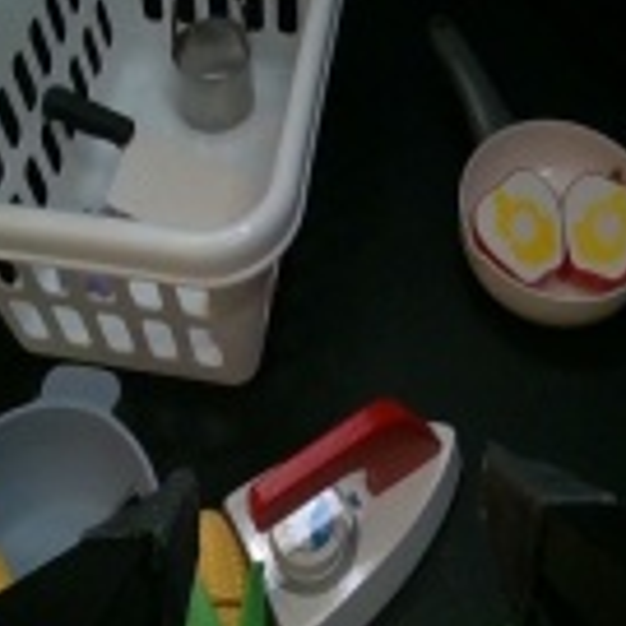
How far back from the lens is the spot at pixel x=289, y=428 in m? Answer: In camera coordinates, the spot at pixel x=289, y=428 has a depth of 0.402 m.
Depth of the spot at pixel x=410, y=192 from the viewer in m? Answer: The distance between the lens and the spot at pixel x=410, y=192 is 0.499 m.
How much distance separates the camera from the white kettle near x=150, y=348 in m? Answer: I can't answer that: there isn't a white kettle in the photo.
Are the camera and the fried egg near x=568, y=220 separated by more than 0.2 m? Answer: yes
